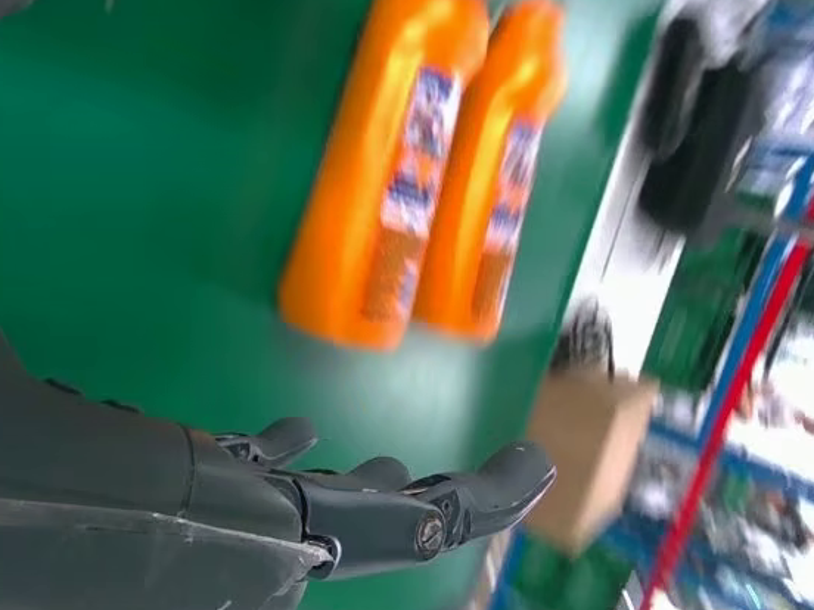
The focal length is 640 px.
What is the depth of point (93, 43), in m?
0.29
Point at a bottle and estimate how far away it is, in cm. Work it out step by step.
Pixel: (351, 276)
Edges: (332, 129), (443, 166)
Apparent size = sqrt((443 - 332)**2 + (166 - 129)**2) = 117 px
Actual size ~ 7.5 cm
Distance from the camera = focal length * actual size / apparent size = 640 * 7.5 / 117 = 41.0 cm
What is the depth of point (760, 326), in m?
2.33
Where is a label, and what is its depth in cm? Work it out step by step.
Pixel: (407, 209)
Edges: (381, 320), (440, 72)
Apparent size = sqrt((440 - 381)**2 + (320 - 72)**2) = 255 px
Actual size ~ 16.1 cm
Distance from the camera = focal length * actual size / apparent size = 640 * 16.1 / 255 = 40.4 cm
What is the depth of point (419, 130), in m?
0.40
